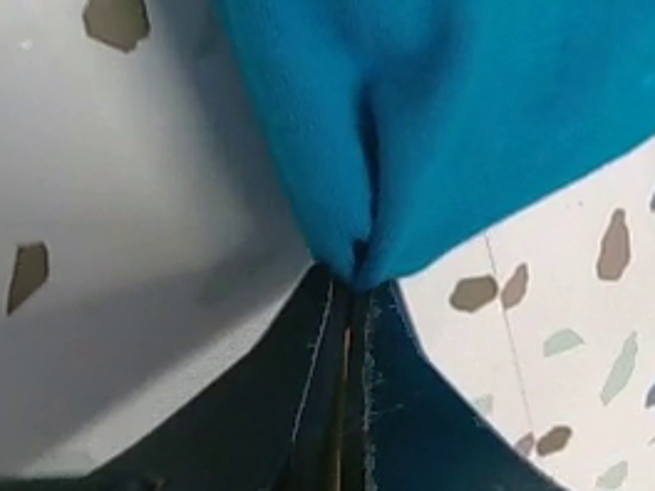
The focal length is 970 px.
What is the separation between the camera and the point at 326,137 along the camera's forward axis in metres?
0.13

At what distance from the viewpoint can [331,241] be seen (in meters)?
0.14

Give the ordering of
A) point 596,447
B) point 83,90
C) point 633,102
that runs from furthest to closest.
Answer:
point 596,447 > point 633,102 > point 83,90

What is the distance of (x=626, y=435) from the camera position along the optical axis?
26.6 cm

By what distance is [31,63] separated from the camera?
0.12 metres

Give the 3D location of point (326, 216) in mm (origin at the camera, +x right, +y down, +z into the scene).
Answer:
(0, -4, 133)

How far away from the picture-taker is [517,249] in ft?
0.64

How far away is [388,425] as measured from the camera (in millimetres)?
88

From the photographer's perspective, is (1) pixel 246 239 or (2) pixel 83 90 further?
(1) pixel 246 239

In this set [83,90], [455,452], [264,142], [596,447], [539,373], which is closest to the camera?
[455,452]

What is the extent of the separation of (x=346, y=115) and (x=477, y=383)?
0.10 metres

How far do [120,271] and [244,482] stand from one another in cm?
6.7

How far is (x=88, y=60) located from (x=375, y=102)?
0.04m

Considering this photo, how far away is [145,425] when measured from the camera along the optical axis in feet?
0.51

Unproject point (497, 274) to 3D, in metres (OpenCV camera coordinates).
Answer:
(0.034, 0.005, 0.195)

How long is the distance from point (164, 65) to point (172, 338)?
0.04 metres

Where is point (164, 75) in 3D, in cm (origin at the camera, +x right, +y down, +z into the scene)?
(-2.1, -2.2, 12.7)

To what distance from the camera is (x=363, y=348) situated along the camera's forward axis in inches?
4.32

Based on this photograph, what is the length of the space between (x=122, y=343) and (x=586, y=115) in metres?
0.09

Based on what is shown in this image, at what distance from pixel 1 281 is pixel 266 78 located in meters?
0.04

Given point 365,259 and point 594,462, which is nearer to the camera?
point 365,259

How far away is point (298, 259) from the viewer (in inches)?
6.24

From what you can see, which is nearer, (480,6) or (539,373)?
(480,6)
